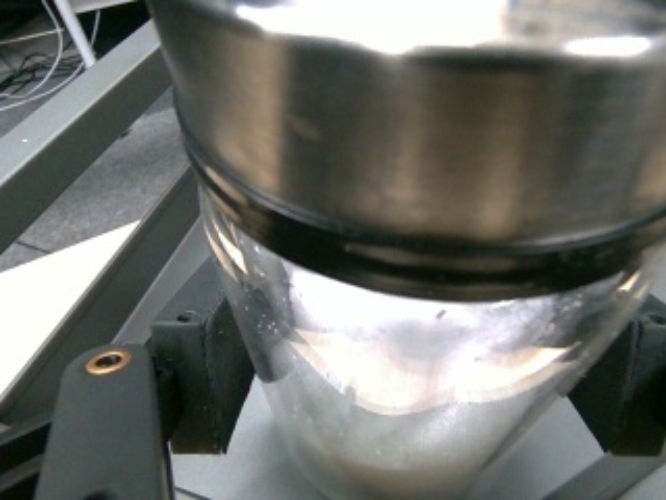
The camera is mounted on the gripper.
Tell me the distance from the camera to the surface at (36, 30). Approx. 172.5 cm
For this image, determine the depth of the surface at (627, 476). Approx. 11.7 cm
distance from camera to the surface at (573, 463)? Approx. 12.4 cm
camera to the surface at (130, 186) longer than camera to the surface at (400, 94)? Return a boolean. True
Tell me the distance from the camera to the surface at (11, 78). Approx. 169.4 cm
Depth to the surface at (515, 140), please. Approx. 3.6 cm
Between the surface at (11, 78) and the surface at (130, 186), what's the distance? Approx. 79.7 cm
